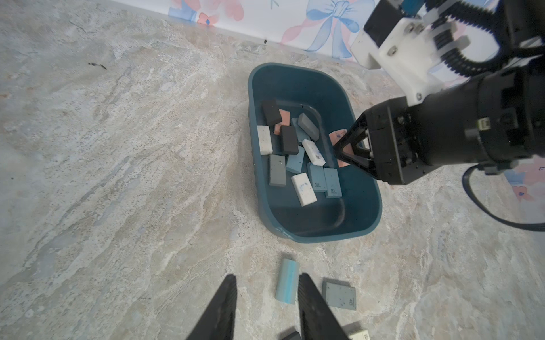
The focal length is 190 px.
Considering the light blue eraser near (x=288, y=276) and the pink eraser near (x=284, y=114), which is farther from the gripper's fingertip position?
The pink eraser

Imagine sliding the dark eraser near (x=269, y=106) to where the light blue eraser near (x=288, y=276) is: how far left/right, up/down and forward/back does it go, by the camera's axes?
Right: 0.022 meters, down: 0.220 meters, back: 0.083 meters

